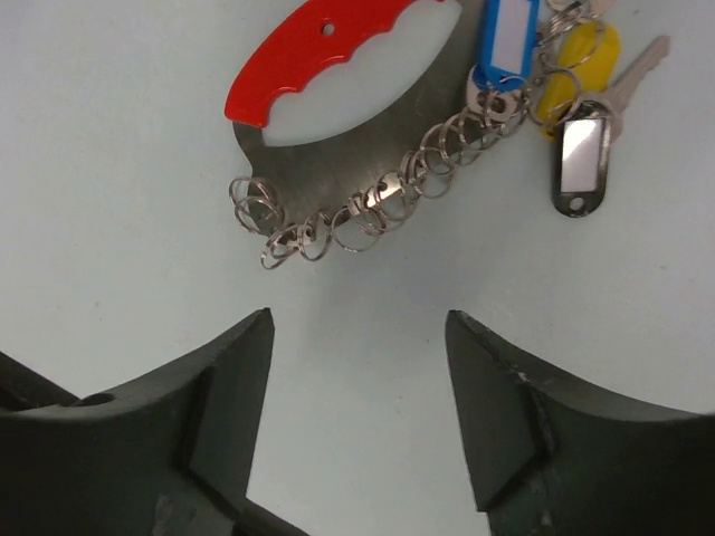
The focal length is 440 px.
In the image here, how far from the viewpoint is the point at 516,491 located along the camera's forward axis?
8.4 centimetres

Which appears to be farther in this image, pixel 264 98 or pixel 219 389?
pixel 264 98

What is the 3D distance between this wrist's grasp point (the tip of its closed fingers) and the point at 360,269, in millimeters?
62

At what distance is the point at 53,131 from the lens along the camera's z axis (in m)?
0.217

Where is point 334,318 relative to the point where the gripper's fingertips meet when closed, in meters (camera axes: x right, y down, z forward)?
(-0.013, 0.007, 0.066)

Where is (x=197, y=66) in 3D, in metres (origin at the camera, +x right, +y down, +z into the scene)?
(-0.077, -0.095, 0.202)

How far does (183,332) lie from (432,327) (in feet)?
0.421

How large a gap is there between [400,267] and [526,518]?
0.135 metres

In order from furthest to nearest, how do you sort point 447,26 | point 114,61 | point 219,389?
point 114,61
point 447,26
point 219,389

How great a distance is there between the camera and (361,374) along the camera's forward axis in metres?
0.219

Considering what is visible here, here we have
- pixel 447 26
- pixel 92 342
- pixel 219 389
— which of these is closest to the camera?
pixel 219 389

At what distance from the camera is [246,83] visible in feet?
0.647

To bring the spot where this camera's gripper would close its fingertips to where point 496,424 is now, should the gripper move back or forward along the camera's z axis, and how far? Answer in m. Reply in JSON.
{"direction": "back", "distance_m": 0.053}

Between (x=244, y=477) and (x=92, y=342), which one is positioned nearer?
(x=244, y=477)

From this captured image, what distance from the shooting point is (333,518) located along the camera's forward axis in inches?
9.28

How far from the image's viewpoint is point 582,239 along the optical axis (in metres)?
0.194

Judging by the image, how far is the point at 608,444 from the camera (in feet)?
0.172

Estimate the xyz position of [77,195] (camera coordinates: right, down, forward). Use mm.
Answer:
(-146, -38, 221)

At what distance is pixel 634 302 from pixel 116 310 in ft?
0.838

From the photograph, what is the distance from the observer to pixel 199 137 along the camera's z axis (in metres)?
0.208

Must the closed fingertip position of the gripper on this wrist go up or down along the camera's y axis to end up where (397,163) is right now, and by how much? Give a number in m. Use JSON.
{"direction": "up", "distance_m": 0.066}

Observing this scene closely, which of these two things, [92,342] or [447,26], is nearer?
[447,26]

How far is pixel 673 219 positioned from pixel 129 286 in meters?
0.261

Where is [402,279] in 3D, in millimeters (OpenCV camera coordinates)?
(19, 4, 208)

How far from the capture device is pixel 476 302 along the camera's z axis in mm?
205

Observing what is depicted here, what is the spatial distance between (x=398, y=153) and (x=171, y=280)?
13.0 centimetres

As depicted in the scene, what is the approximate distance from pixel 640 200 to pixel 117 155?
9.64 inches
